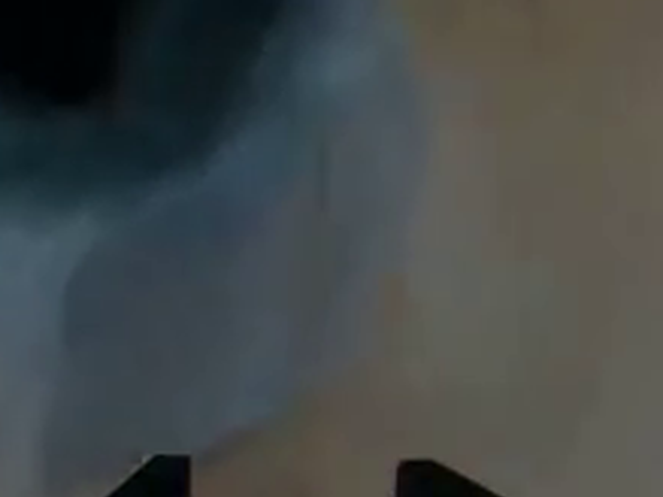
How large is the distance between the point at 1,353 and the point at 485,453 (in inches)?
4.67

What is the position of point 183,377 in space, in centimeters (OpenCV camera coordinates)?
(-3.6, 3.1, 23.1)

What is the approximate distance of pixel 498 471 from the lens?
8.54 inches

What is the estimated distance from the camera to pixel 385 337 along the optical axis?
0.24 metres

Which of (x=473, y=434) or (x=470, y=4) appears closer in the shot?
(x=473, y=434)

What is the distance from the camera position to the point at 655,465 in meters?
0.22

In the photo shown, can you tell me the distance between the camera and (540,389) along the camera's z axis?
0.23 meters

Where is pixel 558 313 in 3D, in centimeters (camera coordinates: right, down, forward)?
(5.2, 1.6, 23.8)

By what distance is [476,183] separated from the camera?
0.26m

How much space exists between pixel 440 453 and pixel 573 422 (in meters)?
0.03

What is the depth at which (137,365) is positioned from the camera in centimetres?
23.3

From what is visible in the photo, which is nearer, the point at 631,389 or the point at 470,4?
the point at 631,389

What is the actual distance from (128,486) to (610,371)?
0.16 metres

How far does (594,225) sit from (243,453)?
0.10 meters

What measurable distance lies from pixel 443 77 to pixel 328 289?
0.07 m

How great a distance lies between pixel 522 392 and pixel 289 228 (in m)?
0.07

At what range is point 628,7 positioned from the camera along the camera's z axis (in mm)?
294

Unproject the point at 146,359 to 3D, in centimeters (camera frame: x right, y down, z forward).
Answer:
(-4.5, 2.7, 23.4)

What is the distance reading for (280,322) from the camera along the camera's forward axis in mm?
239

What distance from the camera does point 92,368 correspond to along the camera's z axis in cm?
23.3
